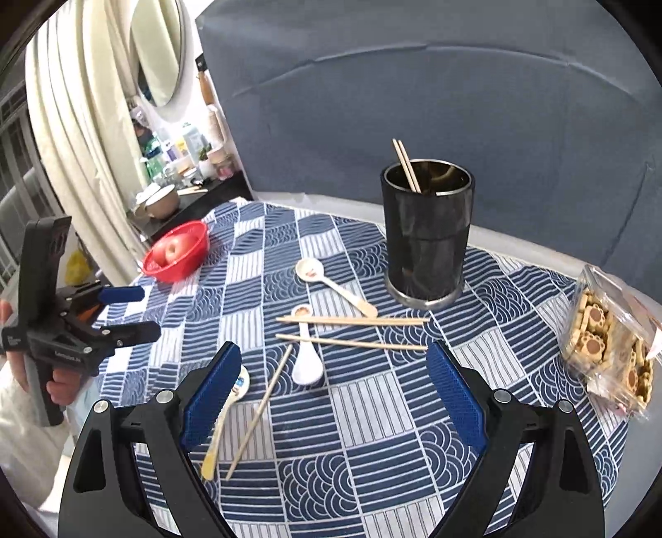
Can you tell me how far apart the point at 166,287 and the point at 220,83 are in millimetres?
549

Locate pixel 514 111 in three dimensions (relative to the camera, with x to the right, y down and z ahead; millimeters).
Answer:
(252, -223, 224)

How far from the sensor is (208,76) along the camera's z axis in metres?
0.496

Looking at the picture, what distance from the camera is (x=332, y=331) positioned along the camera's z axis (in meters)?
0.319

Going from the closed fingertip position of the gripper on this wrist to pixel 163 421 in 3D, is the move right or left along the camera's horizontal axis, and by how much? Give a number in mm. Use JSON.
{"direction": "left", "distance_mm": 52}

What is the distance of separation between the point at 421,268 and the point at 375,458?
210 mm

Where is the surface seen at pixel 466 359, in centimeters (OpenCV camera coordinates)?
(15.5, 9.6, 24.9)

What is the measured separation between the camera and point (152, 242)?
1.846 feet

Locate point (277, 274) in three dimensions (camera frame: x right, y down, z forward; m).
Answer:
(-0.088, -0.001, 0.421)

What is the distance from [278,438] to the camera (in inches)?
8.97

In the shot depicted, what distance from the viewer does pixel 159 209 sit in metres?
0.575

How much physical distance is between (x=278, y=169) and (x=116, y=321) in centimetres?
55.0

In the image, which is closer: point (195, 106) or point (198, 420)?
point (198, 420)

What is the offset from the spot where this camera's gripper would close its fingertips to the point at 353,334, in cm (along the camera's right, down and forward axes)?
(2.8, 3.7, 18.1)

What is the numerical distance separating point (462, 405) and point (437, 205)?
0.189 meters

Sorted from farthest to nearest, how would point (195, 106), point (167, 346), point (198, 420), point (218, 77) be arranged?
point (195, 106), point (218, 77), point (167, 346), point (198, 420)

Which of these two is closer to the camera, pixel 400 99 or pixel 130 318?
pixel 400 99

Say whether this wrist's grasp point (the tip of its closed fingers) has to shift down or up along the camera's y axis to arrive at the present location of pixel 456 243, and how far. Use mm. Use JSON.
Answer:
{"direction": "up", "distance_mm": 71}

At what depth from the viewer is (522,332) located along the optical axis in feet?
0.812

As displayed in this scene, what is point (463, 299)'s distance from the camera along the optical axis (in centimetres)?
30.7

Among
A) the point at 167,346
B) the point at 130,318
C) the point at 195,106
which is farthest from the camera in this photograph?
the point at 195,106

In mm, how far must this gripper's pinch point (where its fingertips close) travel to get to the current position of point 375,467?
166

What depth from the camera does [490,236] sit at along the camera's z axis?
1.249ft

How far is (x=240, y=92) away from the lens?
48.9 cm

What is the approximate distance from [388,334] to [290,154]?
466 mm

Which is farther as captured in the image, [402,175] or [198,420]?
[402,175]

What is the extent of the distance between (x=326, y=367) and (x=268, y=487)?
0.157 metres
